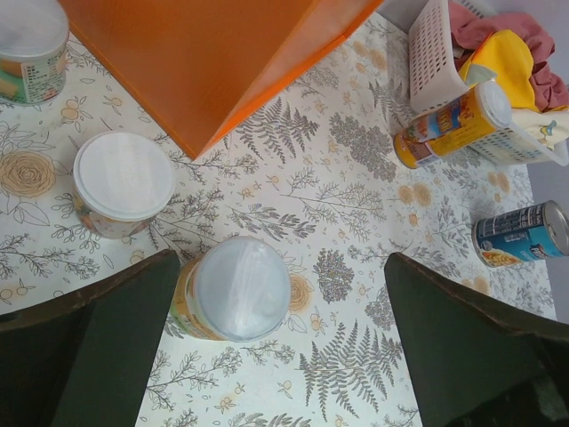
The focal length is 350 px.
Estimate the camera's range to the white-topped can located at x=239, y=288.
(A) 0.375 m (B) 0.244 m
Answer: (B)
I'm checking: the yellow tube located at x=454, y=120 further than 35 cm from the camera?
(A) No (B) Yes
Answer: (B)
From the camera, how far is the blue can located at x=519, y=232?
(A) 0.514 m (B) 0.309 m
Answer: (A)
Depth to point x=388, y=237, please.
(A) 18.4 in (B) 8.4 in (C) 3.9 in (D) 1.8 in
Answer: (A)
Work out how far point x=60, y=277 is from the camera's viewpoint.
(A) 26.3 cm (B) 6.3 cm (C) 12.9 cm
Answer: (A)
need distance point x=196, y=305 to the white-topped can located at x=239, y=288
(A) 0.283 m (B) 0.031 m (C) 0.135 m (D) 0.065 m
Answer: (B)
